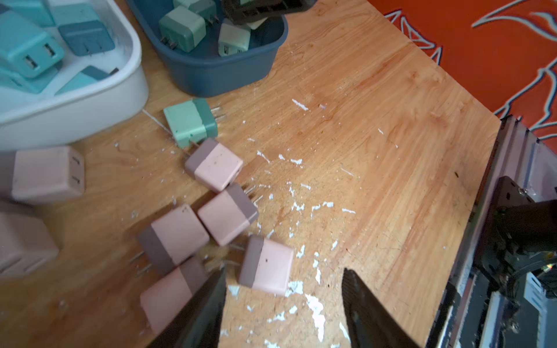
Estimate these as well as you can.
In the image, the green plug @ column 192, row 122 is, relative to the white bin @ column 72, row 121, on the right.
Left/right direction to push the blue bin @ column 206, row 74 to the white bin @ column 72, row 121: left.
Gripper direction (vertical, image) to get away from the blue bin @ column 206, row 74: down.
